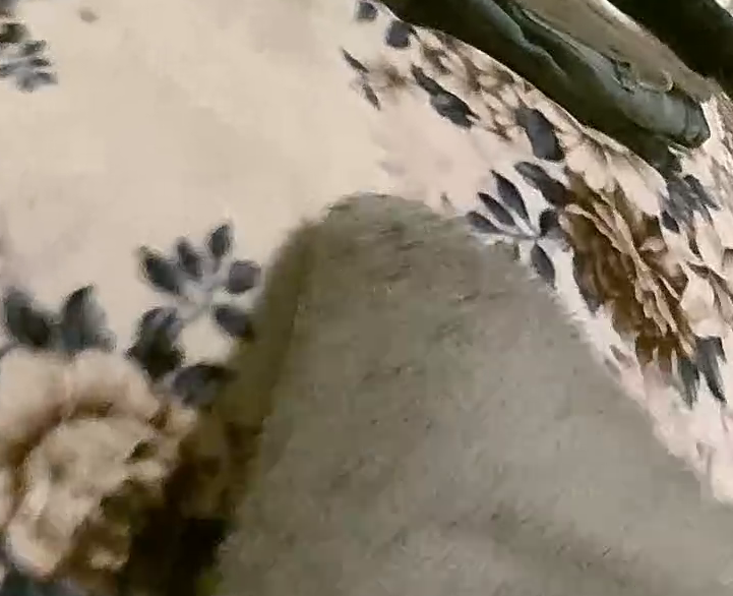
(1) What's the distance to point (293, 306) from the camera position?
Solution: 0.287 meters
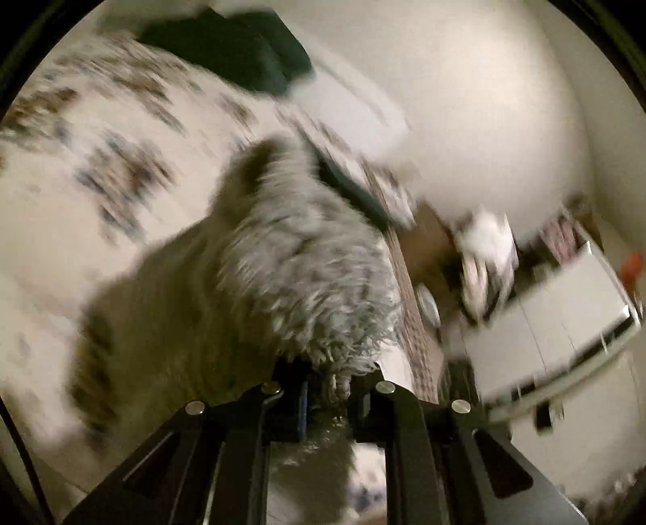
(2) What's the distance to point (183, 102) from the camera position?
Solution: 0.540 meters
